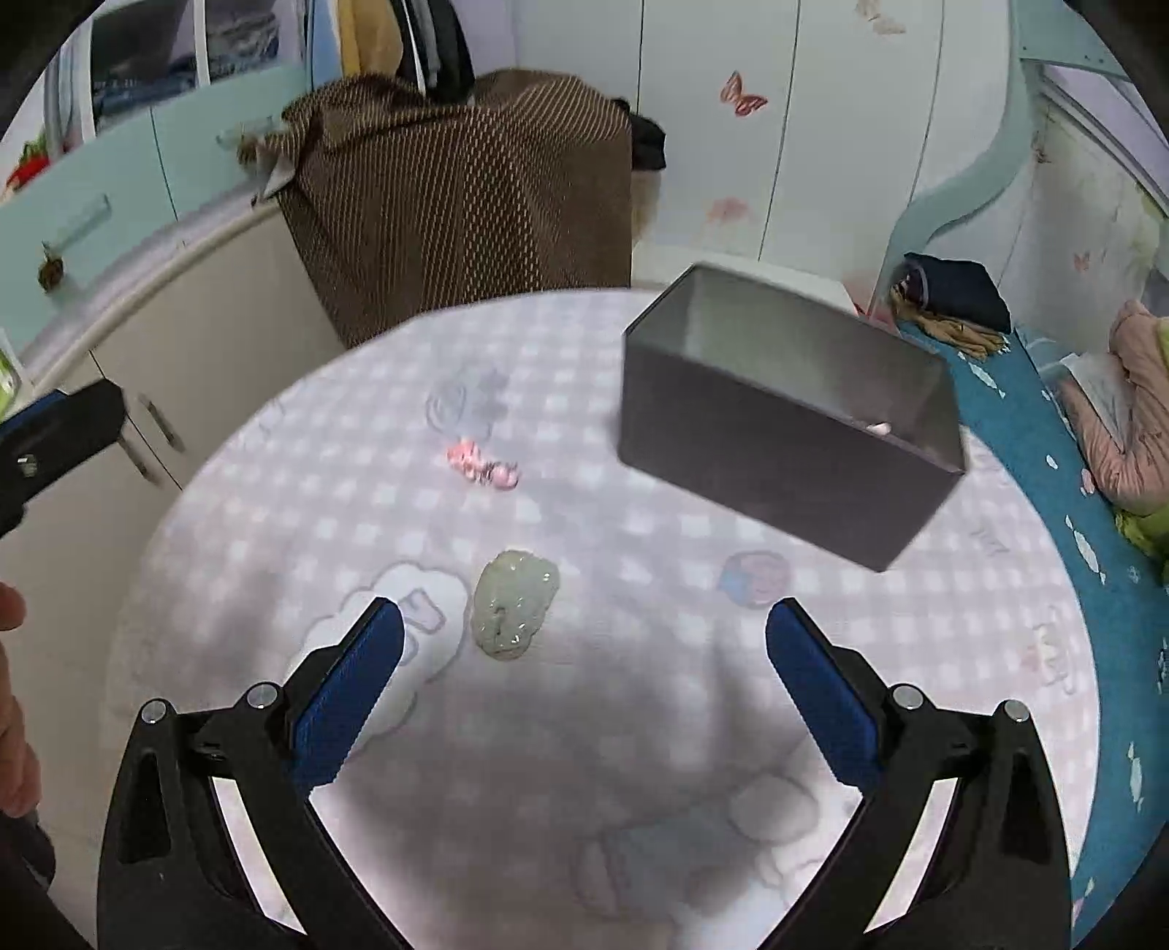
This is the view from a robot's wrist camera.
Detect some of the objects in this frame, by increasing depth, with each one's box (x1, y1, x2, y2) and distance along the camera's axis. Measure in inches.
- gray open box: [618, 265, 966, 571], 5.6 in
- pink beaded hair tie: [446, 439, 519, 491], 8.4 in
- brown striped cloth: [265, 69, 631, 346], 22.0 in

